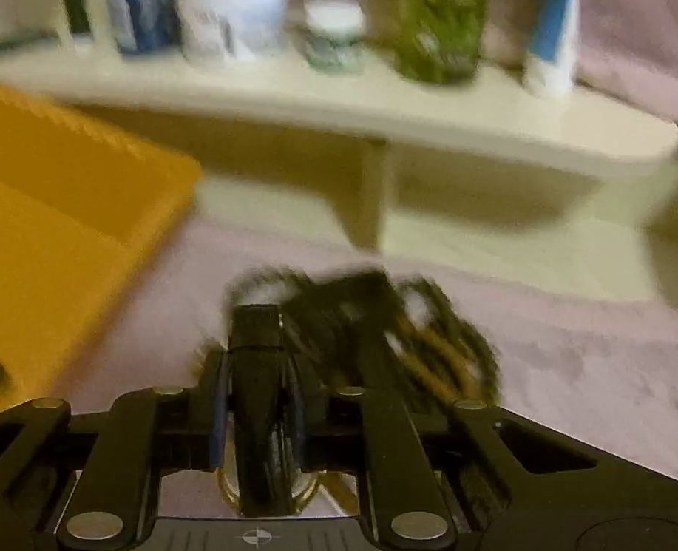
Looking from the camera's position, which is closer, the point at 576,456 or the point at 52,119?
the point at 576,456

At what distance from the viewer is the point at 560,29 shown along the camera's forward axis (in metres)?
0.250

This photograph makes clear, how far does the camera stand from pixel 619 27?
0.265 meters

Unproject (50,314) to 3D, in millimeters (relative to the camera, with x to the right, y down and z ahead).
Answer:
(-156, 24, 275)

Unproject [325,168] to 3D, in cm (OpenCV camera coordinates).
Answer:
(-0.9, -7.6, 39.6)

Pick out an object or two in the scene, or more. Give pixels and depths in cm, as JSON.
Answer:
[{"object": "black watch strap", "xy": [258, 366], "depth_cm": 11.3}, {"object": "pink cloth", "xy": [591, 359], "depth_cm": 27.1}]

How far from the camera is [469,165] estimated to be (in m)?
0.370

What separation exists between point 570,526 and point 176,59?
323 millimetres

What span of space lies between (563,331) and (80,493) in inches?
10.71

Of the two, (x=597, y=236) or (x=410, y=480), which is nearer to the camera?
(x=410, y=480)

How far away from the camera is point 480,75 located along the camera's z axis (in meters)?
0.294

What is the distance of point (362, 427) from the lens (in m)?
0.086

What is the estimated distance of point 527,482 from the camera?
6.7cm

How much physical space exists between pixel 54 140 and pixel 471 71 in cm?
24.8

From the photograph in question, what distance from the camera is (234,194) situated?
1.229 feet

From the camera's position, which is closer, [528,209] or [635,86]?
[635,86]

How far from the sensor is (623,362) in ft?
0.884

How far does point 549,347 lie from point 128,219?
9.91 inches
